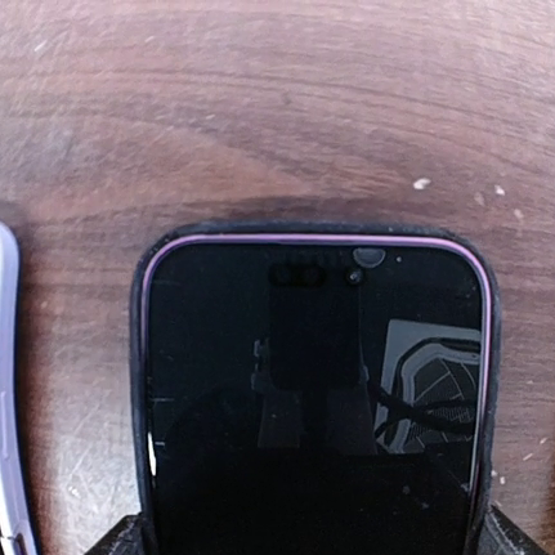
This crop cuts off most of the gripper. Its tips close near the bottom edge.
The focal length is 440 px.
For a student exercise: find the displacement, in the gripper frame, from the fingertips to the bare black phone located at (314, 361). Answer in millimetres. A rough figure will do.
right by 0 millimetres, then up by 42 millimetres, then forward by 12 millimetres

